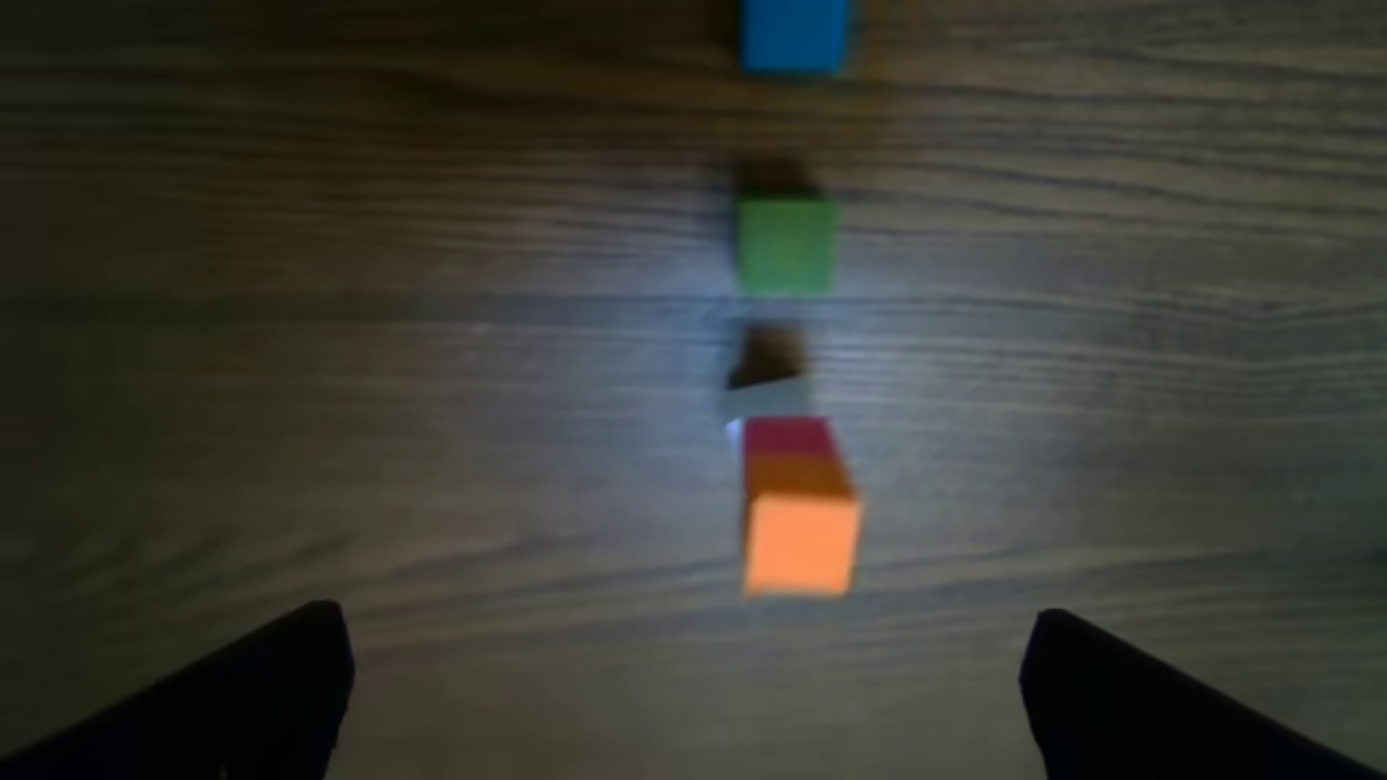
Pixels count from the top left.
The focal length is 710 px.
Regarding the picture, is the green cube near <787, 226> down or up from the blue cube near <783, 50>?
down
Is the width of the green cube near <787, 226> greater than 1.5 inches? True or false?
false
